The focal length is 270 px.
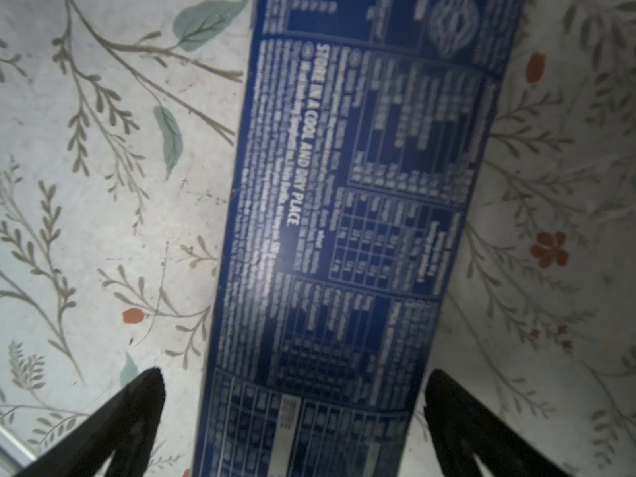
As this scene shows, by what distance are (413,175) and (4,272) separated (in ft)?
0.577

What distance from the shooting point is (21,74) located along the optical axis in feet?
0.324

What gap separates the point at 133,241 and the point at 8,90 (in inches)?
3.04

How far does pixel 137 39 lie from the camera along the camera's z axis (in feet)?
0.320

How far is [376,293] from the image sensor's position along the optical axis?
0.249ft

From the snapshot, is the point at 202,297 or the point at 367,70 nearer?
the point at 367,70

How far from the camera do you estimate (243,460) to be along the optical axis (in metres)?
0.084

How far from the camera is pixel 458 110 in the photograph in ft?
0.229

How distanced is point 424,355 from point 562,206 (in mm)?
78

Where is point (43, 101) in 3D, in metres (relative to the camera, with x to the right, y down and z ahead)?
(-0.114, -0.053, 0.100)

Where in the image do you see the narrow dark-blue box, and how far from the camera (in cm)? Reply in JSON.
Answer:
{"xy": [339, 227], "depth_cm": 7.3}

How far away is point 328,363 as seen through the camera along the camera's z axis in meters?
0.079

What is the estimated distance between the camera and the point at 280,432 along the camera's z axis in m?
0.082

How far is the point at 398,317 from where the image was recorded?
0.078m

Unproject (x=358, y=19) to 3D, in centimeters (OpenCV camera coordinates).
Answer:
(1.0, -5.0, 6.6)

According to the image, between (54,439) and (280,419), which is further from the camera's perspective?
(54,439)

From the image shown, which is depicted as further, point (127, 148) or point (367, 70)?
point (127, 148)

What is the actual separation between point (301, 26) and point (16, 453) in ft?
0.729
